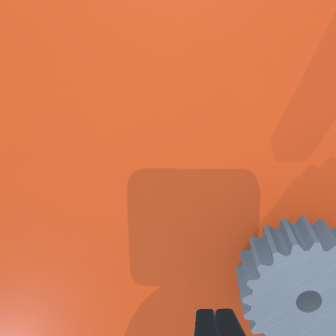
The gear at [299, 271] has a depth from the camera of 0.168 m.
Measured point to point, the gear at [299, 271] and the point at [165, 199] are 0.058 m apart.
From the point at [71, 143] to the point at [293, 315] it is 0.108 m.
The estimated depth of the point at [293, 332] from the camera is 0.177 m.
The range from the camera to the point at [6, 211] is 0.188 m.
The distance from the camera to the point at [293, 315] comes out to 0.174 m.
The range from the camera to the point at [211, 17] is 0.160 m.
